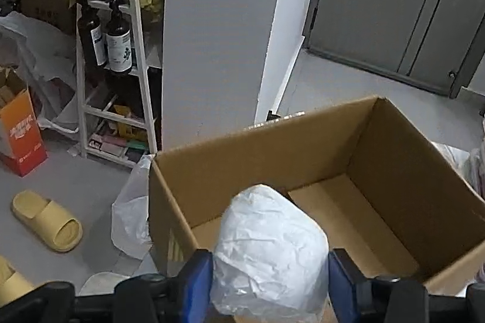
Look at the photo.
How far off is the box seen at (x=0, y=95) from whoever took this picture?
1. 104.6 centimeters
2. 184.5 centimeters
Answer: 1
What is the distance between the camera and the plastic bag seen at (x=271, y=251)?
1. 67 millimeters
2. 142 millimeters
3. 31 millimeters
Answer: 2
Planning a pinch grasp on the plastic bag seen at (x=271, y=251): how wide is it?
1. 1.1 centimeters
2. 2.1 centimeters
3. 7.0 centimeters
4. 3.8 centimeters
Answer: 4
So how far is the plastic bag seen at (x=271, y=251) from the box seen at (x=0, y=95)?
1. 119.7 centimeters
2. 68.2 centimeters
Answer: 1
